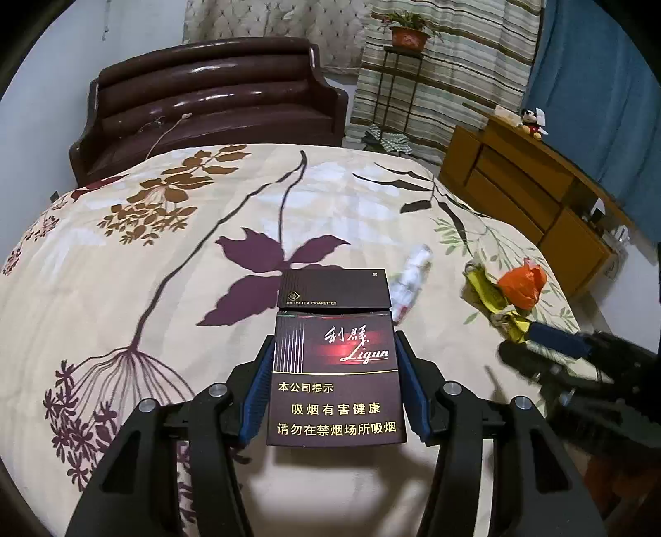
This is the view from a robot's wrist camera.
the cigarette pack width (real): 5.3 cm
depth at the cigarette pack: 10.0 cm
